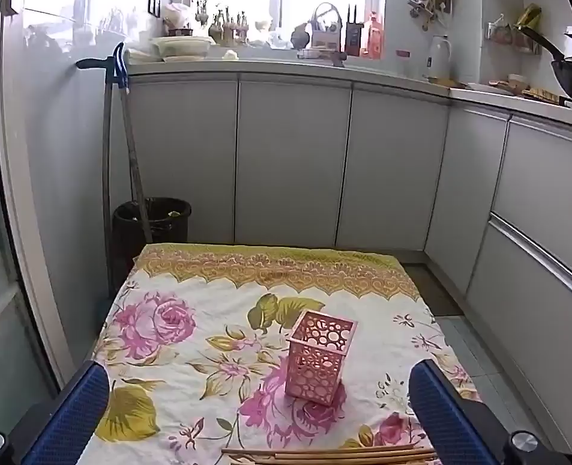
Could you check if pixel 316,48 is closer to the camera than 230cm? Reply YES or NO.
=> YES.
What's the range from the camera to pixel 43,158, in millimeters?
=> About 673mm.
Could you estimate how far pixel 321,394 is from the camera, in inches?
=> About 18.2in.
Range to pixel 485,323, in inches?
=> About 42.7in.
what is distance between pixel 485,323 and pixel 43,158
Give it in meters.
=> About 1.345m.
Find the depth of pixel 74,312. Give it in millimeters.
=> About 828mm.
